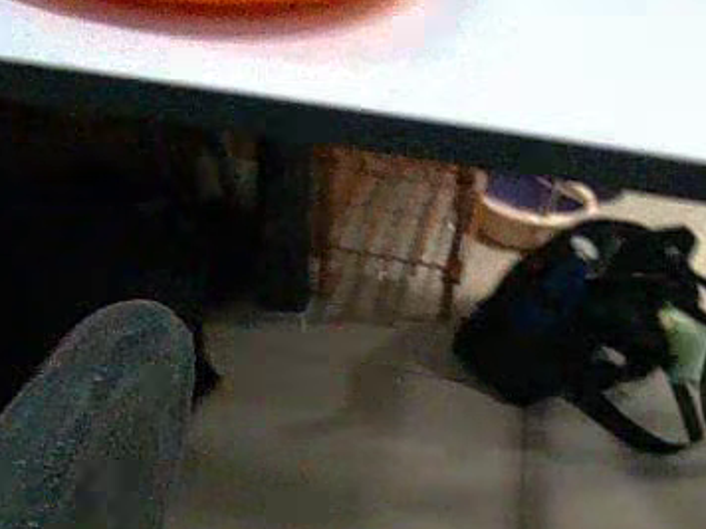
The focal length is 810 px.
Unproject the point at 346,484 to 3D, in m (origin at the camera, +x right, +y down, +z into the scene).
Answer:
(-0.008, 0.270, 0.979)

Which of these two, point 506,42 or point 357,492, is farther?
point 357,492

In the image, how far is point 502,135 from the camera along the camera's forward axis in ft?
0.936

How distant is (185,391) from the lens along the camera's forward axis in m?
0.099

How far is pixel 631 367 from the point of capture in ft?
3.222

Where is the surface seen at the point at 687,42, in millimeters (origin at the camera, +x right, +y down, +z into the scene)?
(154, -102, 365)

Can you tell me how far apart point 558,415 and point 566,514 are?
0.170m

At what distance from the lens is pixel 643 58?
34.6 cm

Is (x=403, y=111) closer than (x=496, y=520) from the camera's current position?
Yes

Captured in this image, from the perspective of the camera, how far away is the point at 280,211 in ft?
3.734

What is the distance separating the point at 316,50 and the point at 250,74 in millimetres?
35

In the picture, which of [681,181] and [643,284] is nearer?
[681,181]

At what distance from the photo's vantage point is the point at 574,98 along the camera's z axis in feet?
1.007

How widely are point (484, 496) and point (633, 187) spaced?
759mm

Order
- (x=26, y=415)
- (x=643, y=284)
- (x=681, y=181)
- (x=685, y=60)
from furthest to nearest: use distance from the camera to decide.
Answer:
(x=643, y=284), (x=685, y=60), (x=681, y=181), (x=26, y=415)

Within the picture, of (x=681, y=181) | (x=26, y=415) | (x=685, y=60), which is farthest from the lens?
(x=685, y=60)

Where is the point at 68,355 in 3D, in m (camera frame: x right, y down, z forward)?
(-0.028, 0.009, 0.081)

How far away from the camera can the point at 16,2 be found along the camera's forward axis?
352 mm

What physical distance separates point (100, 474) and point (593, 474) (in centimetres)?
102.8

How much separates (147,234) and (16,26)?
2.216 feet

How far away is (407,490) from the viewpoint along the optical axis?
0.978m

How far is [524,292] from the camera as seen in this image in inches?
39.77
